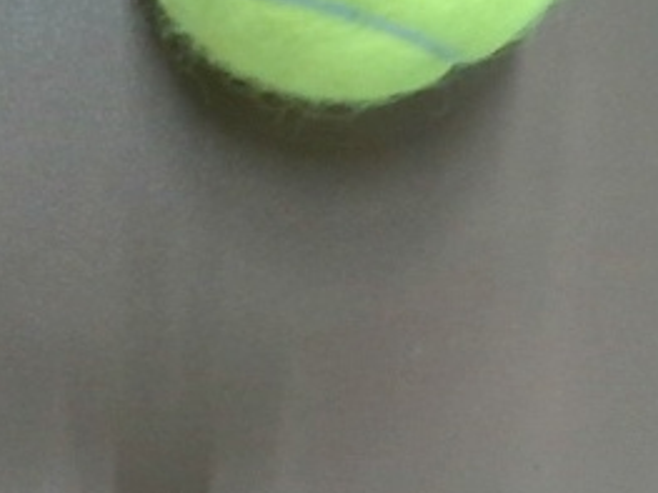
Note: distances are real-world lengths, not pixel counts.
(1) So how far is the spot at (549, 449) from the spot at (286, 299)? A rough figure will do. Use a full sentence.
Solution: The segment joining the spot at (549, 449) and the spot at (286, 299) has a length of 59 mm.
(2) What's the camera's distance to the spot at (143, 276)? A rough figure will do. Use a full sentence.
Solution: Along the camera's viewing axis, the spot at (143, 276) is 171 mm out.
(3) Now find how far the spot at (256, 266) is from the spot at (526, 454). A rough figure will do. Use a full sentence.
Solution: From the spot at (526, 454) to the spot at (256, 266) it is 64 mm.
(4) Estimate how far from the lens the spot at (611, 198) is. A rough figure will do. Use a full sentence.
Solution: In this image, the depth of the spot at (611, 198) is roughly 189 mm.
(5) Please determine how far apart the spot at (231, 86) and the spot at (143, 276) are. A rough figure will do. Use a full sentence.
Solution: The real-world distance between the spot at (231, 86) and the spot at (143, 276) is approximately 37 mm.
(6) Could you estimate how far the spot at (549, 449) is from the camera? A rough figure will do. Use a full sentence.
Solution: The spot at (549, 449) appears at a camera distance of 190 mm.
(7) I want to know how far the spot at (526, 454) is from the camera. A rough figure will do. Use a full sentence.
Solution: The spot at (526, 454) sits 189 mm from the camera.
